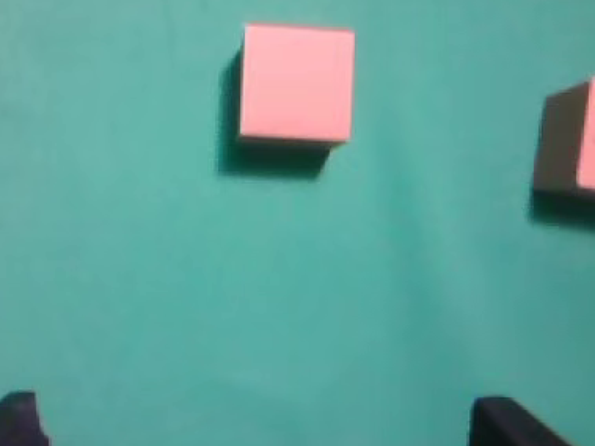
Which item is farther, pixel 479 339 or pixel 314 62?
pixel 479 339

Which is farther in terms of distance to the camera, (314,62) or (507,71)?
(507,71)

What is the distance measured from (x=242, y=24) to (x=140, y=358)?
0.11 metres

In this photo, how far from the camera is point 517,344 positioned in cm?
24.6

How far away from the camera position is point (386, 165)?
0.24 m

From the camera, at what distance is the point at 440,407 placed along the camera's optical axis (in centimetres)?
24.2

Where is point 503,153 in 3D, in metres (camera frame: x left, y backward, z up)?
(-0.064, -0.245, 0.022)

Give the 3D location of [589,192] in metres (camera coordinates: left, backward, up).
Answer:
(-0.084, -0.227, 0.009)

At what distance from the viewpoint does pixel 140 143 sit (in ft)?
0.76

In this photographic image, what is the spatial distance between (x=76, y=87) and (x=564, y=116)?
145mm

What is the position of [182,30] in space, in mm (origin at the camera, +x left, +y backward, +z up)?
(35, -233, 59)

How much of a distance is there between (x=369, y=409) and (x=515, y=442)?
0.464 feet

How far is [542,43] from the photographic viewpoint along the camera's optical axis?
24.6 cm

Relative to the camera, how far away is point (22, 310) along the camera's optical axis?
227 mm

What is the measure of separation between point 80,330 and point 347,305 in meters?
0.08

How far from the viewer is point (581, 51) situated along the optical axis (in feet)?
0.81

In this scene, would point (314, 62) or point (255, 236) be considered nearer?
point (314, 62)

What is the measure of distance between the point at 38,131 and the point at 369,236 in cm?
10.5

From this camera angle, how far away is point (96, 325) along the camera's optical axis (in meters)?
0.23

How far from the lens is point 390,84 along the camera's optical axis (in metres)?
0.24

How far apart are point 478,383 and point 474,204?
5.6 cm
